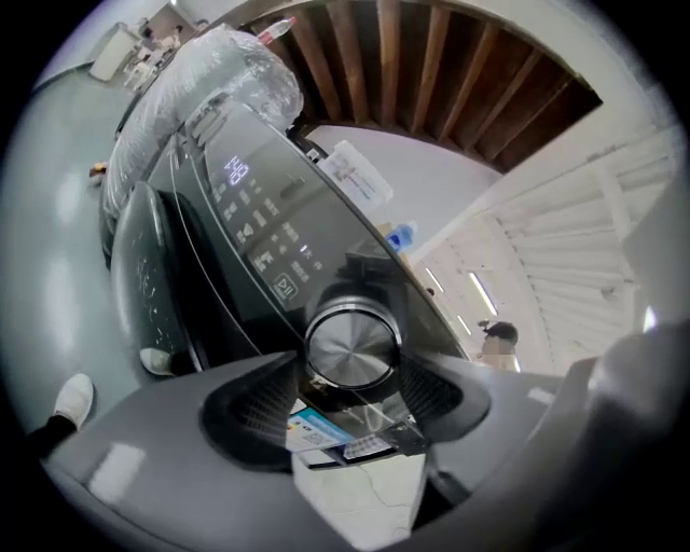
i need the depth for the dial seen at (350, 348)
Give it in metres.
About 0.110 m.
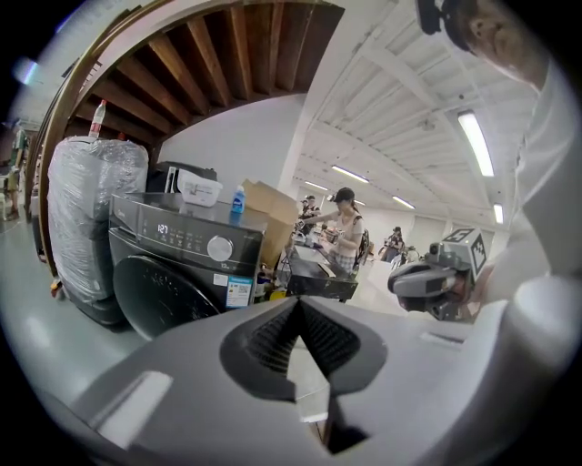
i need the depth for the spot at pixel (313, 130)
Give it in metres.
About 2.367 m.
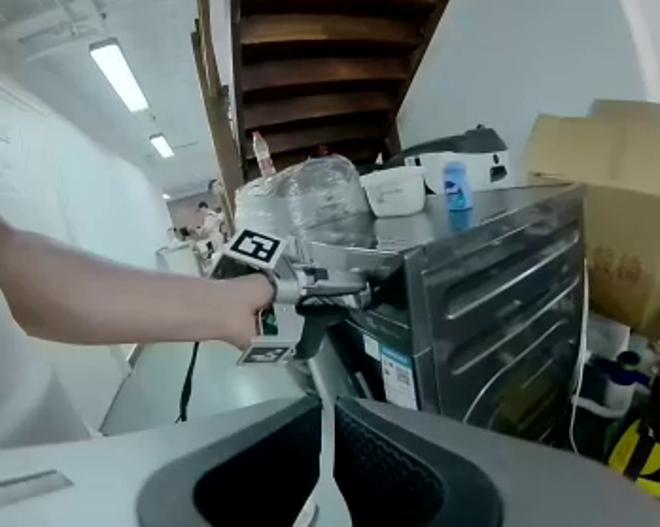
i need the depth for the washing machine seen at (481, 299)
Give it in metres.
About 0.377 m.
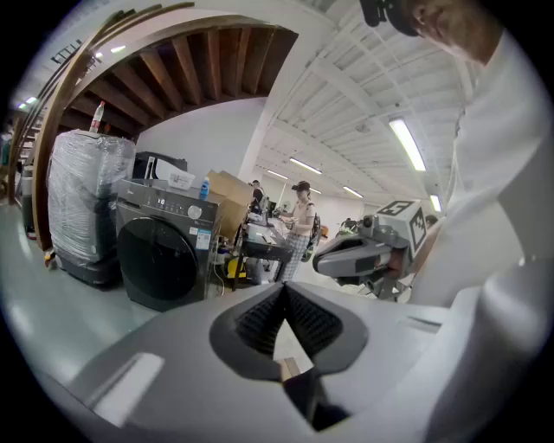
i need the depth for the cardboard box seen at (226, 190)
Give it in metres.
About 1.333 m.
